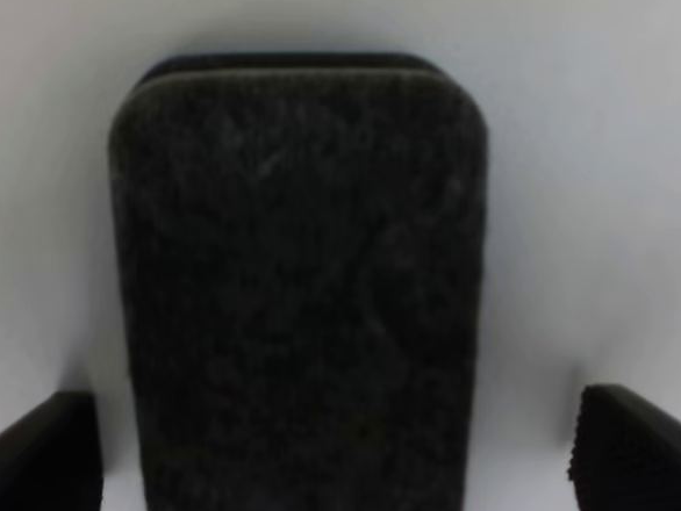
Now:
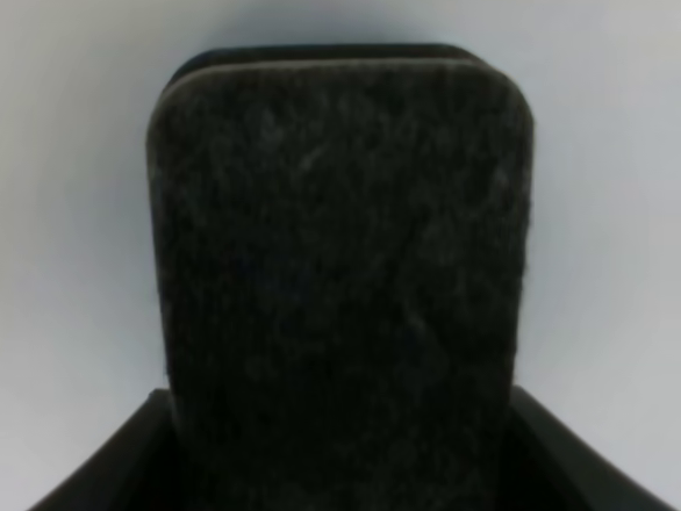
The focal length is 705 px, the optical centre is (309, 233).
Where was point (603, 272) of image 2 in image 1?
[668, 288]
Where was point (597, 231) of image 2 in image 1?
[665, 241]
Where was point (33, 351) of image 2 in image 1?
[3, 369]
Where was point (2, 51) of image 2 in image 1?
out of view
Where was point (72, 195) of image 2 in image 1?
[47, 191]
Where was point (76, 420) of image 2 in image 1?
hidden
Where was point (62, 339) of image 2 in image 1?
[36, 356]
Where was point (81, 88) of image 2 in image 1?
[57, 63]
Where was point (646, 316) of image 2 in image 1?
out of view
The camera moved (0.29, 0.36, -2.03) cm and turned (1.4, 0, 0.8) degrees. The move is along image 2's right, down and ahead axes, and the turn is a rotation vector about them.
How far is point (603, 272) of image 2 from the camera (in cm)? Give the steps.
In image 1: (668, 288)
Lens distortion: small
Corrected for the turn = (668, 288) rotated by (-1.4, 0, -0.8) degrees = (670, 300)
Disparity in x = 670 - 603 = 67 px
Pixels from centre = 670 - 309 = 361 px
Depth = (focal length * move right - pixels from centre * move ahead) / disparity = (705 * 0.29 - 361 * (-2.03)) / 67 = (204.45 - (-732.83)) / 67 = 937.28 / 67 = 14.0 cm
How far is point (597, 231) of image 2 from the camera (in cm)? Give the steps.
In image 1: (665, 241)
Lens distortion: small
Corrected for the turn = (665, 241) rotated by (-1.4, 0, -0.8) degrees = (665, 253)
Disparity in x = 665 - 597 = 68 px
Pixels from centre = 665 - 309 = 356 px
Depth = (focal length * move right - pixels from centre * move ahead) / disparity = (705 * 0.29 - 356 * (-2.03)) / 68 = (204.45 - (-722.68)) / 68 = 927.13 / 68 = 13.6 cm
